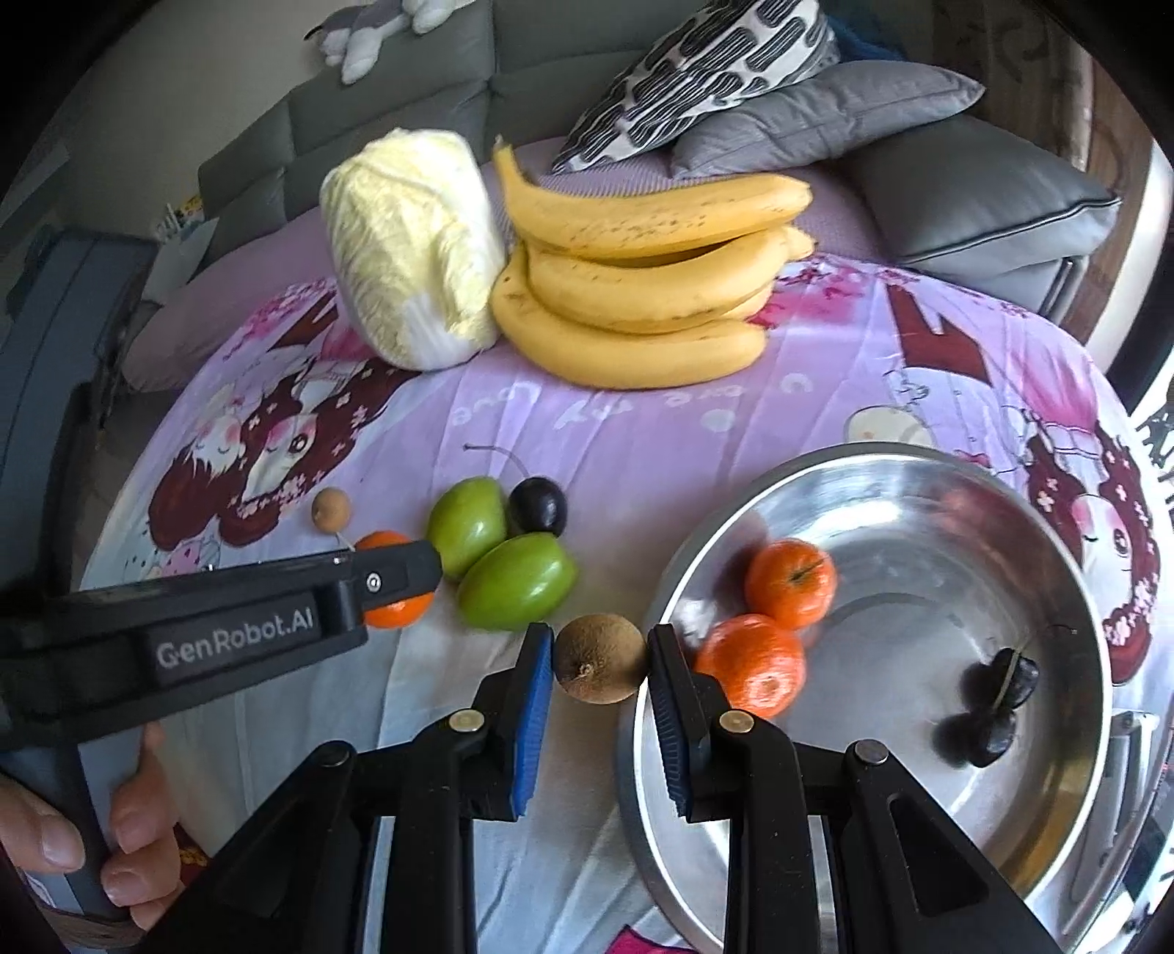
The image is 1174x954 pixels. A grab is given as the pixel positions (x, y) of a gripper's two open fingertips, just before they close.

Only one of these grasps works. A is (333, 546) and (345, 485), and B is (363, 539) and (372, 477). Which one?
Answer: A

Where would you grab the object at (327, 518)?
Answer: [[313, 546], [360, 485]]

